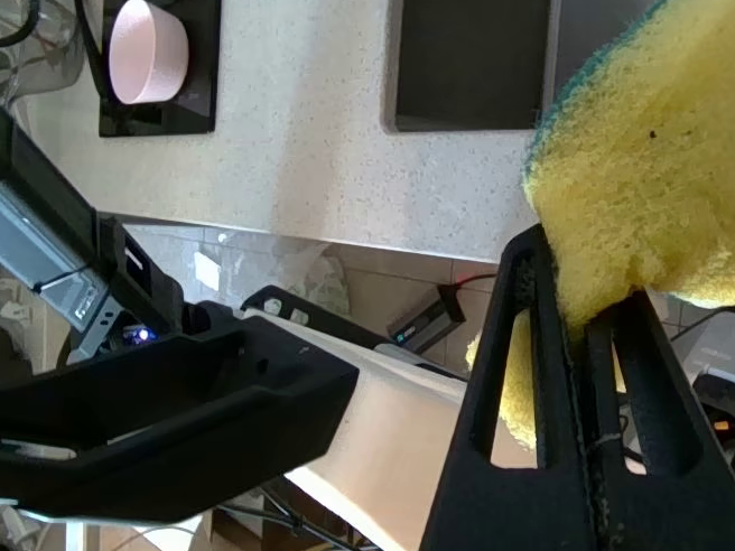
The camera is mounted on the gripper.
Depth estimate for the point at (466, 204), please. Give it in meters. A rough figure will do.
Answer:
About 0.58 m from the camera.
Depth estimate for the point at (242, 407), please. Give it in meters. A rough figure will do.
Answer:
About 0.31 m from the camera.
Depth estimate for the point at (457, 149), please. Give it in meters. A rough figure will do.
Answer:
About 0.58 m from the camera.
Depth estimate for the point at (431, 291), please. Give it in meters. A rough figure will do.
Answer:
About 1.87 m from the camera.
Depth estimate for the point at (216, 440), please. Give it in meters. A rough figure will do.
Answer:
About 0.30 m from the camera.
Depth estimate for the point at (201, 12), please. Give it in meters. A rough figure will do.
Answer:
About 0.90 m from the camera.
